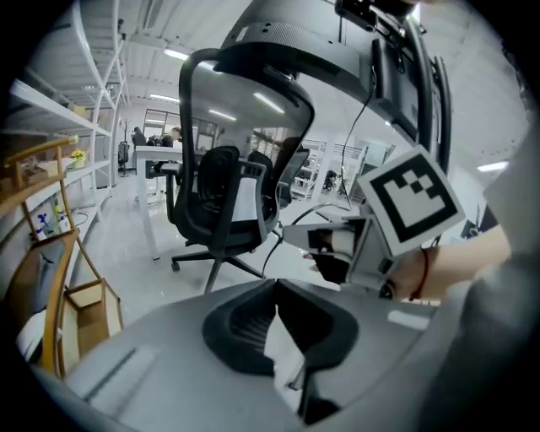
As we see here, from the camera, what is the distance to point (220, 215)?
1.392ft

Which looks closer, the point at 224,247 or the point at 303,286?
the point at 303,286

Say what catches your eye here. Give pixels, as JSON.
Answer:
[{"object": "cable", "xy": [268, 256]}]

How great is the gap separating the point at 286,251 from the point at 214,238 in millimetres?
906

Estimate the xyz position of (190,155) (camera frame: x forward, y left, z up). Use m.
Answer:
(0.338, 0.259, 0.190)

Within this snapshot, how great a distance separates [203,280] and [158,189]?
6.563 feet

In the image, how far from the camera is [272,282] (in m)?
0.10

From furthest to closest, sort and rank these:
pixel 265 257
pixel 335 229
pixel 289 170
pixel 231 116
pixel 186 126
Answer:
pixel 289 170
pixel 265 257
pixel 231 116
pixel 186 126
pixel 335 229

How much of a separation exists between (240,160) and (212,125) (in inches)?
5.72

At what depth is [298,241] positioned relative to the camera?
14.7 cm

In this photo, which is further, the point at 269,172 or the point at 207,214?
the point at 269,172

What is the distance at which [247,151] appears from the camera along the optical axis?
1.446 ft

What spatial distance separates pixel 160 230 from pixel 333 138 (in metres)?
5.13

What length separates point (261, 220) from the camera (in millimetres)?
523

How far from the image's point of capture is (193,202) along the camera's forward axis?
16.43 inches

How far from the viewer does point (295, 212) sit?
2.52 metres

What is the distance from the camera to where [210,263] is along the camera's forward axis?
2.780ft

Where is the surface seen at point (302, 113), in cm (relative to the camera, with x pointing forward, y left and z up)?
(42.9, -12.2, 41.8)
